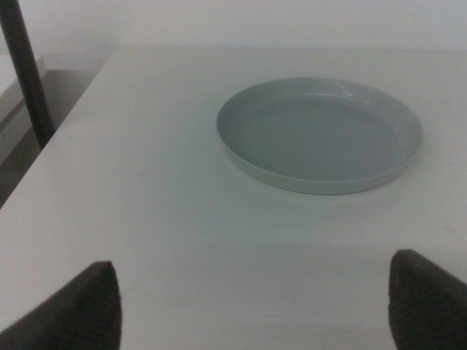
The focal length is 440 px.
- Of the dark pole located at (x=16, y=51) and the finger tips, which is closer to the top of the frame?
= the dark pole located at (x=16, y=51)
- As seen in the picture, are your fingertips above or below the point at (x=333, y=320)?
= above
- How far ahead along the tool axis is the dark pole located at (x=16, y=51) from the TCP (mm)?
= 307
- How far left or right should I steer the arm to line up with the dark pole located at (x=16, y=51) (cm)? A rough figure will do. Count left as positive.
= 20
